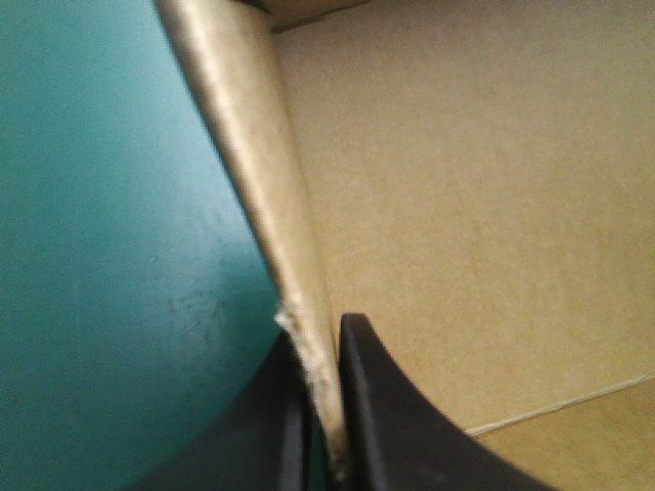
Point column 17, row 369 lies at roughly 24.0 centimetres from the camera.
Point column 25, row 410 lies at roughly 23.6 centimetres from the camera.
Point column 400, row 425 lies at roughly 7.3 centimetres from the camera.
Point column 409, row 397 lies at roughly 8.1 centimetres from the camera.
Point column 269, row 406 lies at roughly 7.9 centimetres from the camera.
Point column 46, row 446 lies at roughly 23.5 centimetres from the camera.
